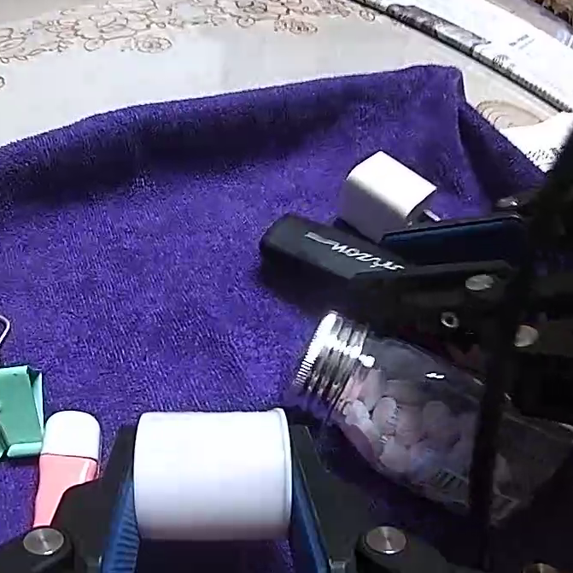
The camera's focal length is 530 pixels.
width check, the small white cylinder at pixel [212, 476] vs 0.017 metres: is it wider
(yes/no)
Yes
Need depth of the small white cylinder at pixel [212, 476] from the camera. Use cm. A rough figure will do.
About 10 centimetres
